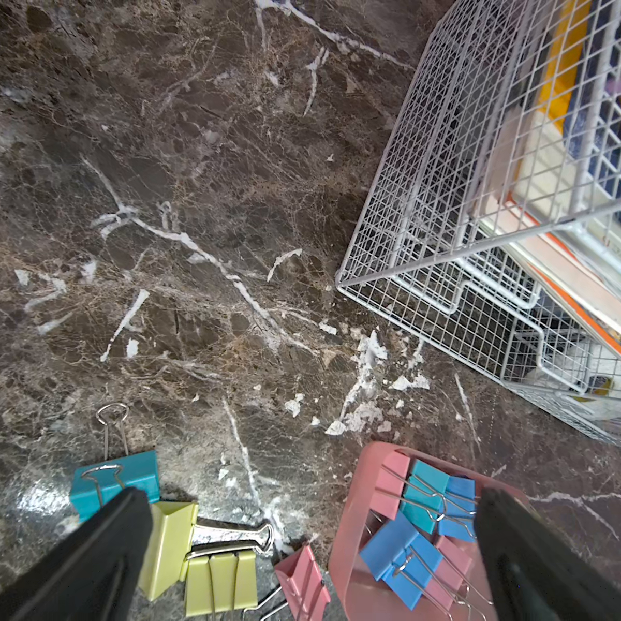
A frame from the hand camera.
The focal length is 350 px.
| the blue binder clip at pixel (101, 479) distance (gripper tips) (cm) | 20 |
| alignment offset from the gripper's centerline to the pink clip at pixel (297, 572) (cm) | 1 left, 21 down |
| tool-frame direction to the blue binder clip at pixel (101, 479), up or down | down |
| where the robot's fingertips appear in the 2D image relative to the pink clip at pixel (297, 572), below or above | above |
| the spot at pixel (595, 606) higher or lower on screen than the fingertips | lower |
